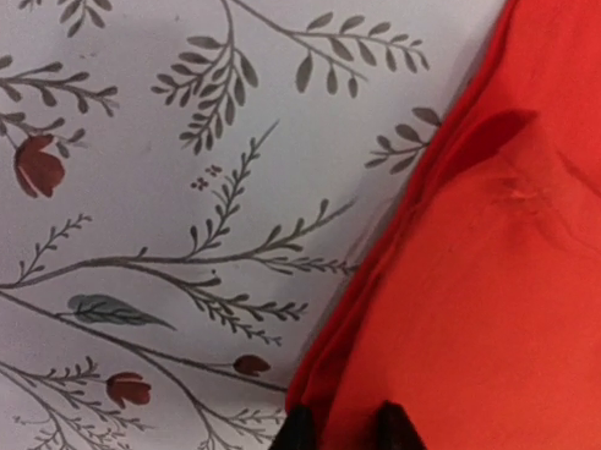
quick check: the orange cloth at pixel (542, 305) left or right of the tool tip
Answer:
right
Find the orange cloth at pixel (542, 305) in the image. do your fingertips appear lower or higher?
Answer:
lower
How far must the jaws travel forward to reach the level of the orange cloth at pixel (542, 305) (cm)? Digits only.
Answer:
2.9
